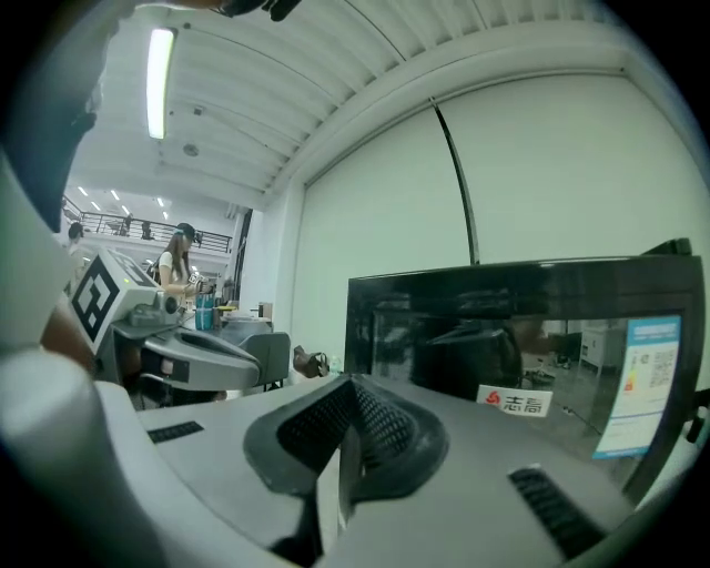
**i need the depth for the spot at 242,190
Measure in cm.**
228.4 cm.

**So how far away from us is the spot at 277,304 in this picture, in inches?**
69.3 in.

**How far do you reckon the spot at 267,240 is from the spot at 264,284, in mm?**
656 mm.

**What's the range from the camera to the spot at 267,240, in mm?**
2197 mm.

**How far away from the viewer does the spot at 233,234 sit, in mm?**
5740 mm.

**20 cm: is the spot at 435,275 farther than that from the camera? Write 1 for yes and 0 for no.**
0

